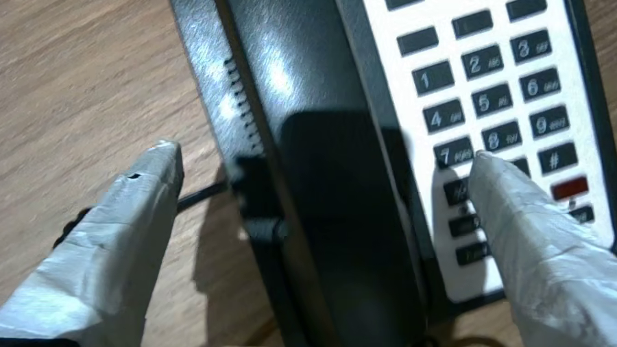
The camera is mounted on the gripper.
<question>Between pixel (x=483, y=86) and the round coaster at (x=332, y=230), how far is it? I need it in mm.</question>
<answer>round coaster not found</answer>
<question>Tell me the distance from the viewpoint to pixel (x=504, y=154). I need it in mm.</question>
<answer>168 mm</answer>
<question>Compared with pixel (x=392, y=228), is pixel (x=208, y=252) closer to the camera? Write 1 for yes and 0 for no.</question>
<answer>0</answer>
